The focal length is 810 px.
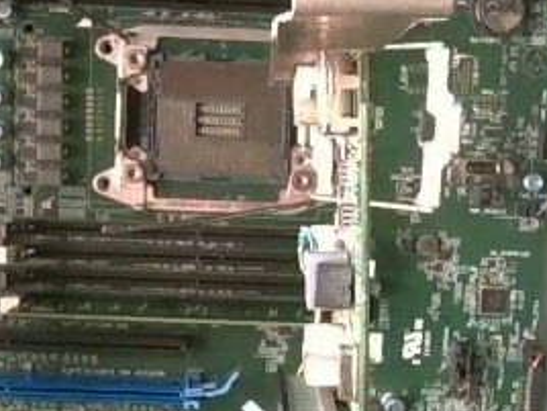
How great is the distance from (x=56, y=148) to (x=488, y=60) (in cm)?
18.4

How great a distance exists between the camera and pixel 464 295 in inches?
13.71

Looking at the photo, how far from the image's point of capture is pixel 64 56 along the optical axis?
0.332 meters

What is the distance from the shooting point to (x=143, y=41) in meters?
0.333

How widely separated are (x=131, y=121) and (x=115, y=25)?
40mm

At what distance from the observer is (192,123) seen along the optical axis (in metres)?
0.335

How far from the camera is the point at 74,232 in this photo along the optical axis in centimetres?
33.7

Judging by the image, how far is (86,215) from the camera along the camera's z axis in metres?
0.340

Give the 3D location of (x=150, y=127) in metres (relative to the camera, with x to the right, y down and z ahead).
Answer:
(-0.051, -0.032, 0.334)

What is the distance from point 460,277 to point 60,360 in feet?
0.579

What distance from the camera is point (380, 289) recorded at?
34.4 cm

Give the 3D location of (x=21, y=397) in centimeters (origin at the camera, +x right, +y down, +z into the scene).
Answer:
(-10.8, 8.2, 34.1)

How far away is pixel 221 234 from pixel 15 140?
94 millimetres

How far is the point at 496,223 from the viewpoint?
13.61 inches

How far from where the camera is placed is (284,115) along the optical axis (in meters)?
0.335

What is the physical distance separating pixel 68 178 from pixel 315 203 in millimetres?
104

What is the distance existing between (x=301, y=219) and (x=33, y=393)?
0.135 meters

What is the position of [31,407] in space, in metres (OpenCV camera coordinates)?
(-0.106, 0.088, 0.348)
